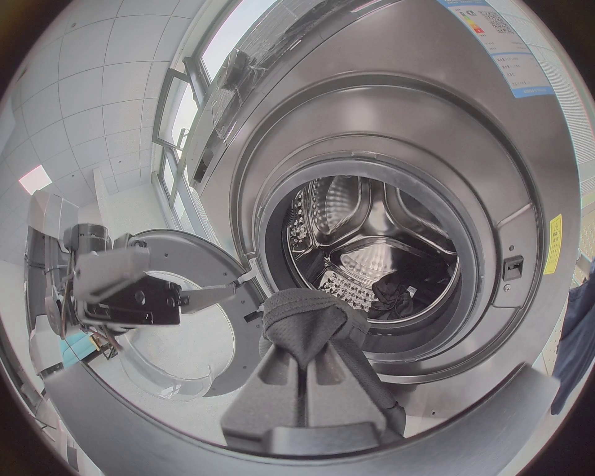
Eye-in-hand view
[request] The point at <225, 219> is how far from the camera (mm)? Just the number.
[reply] 312
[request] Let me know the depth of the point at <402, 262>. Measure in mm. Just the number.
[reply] 415
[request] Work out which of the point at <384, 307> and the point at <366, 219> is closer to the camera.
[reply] point at <384, 307>
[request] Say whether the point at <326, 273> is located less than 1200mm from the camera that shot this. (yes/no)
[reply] Yes
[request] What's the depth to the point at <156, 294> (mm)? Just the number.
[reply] 125
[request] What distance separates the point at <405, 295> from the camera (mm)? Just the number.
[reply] 287
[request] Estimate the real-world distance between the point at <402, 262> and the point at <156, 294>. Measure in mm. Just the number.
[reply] 532
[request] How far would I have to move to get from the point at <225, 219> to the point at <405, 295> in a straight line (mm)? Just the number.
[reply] 407
